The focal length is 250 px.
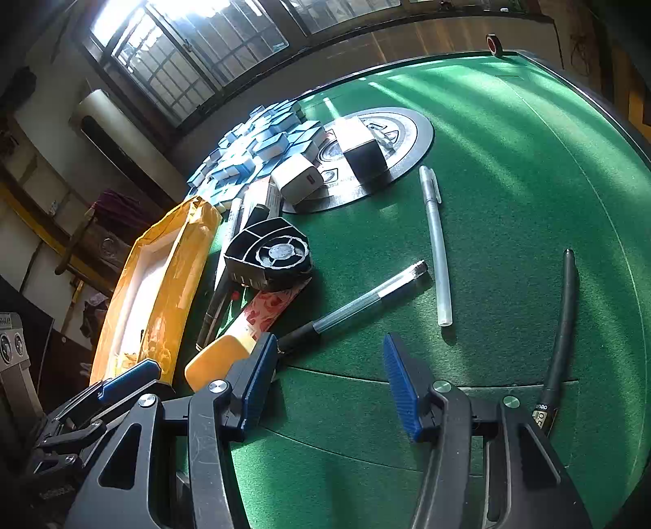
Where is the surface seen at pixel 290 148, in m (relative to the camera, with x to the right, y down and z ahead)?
(-0.050, -0.174, 0.309)

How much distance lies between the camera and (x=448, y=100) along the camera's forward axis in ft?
0.828

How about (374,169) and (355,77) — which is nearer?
(374,169)

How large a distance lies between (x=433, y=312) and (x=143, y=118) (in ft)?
7.244

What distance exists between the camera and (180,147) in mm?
1463

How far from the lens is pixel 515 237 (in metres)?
0.130

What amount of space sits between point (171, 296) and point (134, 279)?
0.231m

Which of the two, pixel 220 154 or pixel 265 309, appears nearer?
pixel 265 309

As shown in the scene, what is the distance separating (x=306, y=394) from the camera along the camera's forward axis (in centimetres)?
14.5

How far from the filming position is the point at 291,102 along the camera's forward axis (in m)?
0.430

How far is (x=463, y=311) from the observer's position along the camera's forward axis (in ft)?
0.419

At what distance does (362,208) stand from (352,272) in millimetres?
65

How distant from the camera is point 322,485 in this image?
108 millimetres

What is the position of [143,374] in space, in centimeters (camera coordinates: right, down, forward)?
(-13.4, 7.2, 13.6)

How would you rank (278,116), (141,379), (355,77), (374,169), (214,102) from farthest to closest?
(214,102) > (355,77) > (278,116) > (374,169) > (141,379)

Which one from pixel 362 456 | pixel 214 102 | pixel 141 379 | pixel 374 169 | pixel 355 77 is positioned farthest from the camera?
pixel 214 102

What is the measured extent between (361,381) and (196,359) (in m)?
0.110

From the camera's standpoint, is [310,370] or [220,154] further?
[220,154]

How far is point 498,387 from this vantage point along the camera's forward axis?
0.097 meters

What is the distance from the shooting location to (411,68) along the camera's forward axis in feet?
1.269

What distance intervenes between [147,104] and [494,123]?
224.8 centimetres

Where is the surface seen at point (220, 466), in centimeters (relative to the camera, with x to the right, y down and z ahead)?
(-2.6, 4.7, 4.4)

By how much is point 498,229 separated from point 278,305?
0.168 meters
